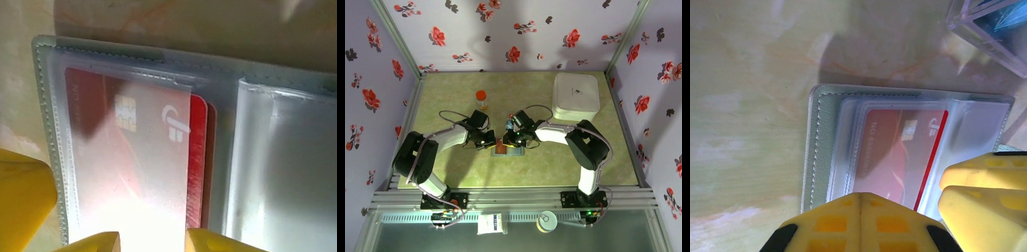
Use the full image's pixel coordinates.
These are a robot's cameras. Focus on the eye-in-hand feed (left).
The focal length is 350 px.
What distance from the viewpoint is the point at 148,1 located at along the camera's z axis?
0.10 m

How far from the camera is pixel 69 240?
0.17 m

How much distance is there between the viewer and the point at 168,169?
10.7cm

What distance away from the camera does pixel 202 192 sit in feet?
0.34

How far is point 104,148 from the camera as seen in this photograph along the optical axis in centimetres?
12.3

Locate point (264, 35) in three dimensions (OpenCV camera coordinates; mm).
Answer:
(23, -22, 84)

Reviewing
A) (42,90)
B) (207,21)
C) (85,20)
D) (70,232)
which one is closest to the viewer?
(207,21)

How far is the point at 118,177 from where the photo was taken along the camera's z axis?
0.12m

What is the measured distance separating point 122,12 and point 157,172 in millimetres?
51

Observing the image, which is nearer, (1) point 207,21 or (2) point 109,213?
(1) point 207,21

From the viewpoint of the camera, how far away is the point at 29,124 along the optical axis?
162 mm

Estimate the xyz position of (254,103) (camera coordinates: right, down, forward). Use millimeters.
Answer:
(21, -5, 86)

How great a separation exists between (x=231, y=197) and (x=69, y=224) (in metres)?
0.10

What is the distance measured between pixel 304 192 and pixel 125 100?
0.185 ft

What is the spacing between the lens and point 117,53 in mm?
114

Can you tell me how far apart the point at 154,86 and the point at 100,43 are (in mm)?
30

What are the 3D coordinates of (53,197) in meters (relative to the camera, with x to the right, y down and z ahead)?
(-0.041, 0.025, 0.121)

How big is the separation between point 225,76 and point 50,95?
0.08m

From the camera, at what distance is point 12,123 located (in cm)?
17.2

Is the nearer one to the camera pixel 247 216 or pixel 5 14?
pixel 247 216

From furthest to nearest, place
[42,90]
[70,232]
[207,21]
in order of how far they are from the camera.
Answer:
[70,232], [42,90], [207,21]

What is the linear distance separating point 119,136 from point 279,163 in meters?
0.05

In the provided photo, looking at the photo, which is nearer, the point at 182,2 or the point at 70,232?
the point at 182,2
